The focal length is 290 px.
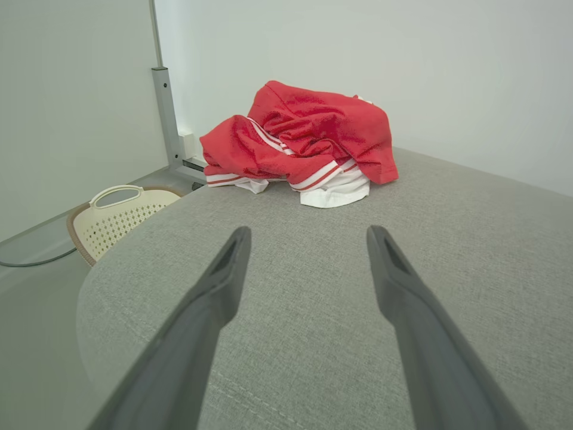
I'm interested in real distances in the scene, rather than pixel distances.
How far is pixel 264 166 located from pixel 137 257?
0.531 feet

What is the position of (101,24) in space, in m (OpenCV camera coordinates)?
(-0.445, -0.460, 0.717)

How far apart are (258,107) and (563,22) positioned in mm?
543

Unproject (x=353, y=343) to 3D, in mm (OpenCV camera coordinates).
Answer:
(49, 94, 203)

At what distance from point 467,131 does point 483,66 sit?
0.12 metres

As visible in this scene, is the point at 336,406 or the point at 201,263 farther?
the point at 201,263

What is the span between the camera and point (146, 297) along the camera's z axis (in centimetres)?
25.7

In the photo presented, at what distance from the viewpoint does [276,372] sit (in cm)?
19.4

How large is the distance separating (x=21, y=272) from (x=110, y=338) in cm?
67.7

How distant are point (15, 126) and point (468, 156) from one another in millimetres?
983

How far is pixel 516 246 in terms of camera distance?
10.47 inches

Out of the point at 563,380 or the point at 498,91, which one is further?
the point at 498,91

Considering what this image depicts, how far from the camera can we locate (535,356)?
0.18 meters

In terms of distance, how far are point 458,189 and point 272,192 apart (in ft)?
0.80

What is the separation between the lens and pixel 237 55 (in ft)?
2.66

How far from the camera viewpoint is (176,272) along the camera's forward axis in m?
0.27

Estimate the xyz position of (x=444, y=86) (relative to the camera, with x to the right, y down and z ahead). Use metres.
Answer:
(0.327, -0.266, 0.577)

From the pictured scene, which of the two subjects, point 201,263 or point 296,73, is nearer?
point 201,263

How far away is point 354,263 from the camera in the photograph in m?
0.26

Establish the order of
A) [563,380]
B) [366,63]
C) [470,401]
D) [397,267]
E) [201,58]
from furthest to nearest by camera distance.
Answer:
[201,58]
[366,63]
[563,380]
[397,267]
[470,401]

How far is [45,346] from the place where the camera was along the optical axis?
1.778 feet

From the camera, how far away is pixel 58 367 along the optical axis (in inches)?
19.88

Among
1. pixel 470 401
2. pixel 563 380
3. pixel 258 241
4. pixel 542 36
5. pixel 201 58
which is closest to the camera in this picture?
pixel 470 401
